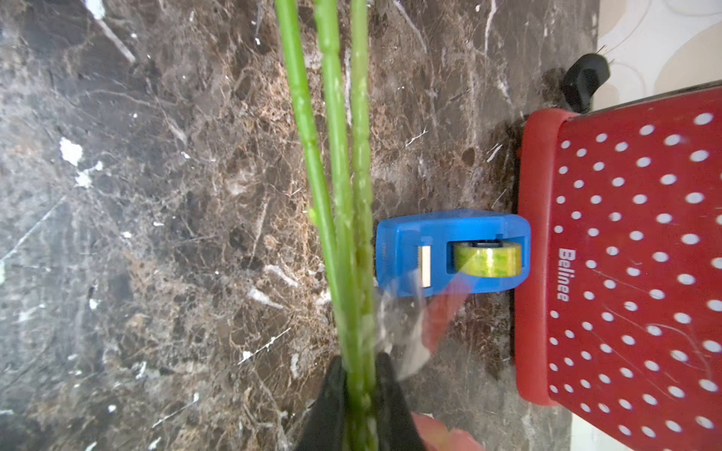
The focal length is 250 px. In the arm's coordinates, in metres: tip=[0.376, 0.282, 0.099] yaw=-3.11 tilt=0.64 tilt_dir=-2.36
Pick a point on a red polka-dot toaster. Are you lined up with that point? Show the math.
Red polka-dot toaster: pixel (624, 253)
Where the gripper would land if it went straight down: (301, 299)
Gap right in the image ≈ 0.212 m
Gap up in the image ≈ 0.028 m
Image right, in the arm's axes = (cos(yaw), sin(yaw)) = (cos(-3.11), sin(-3.11)) = (-1.000, -0.032)
Image up, in the arm's axes = (-sin(yaw), cos(yaw)) = (0.032, -1.000)
Move = gap right × image right + gap up × image up = 0.212 × (-1.000, -0.032) + 0.028 × (0.032, -1.000) = (-0.211, -0.035) m
Goal = tip + move = (0.376, 0.282) + (-0.211, -0.035) = (0.165, 0.247) m
Distance to move = √((-0.211)² + (-0.035)²) = 0.214 m
Lined up (within 0.02 m)? 0.214 ≥ 0.02, so no
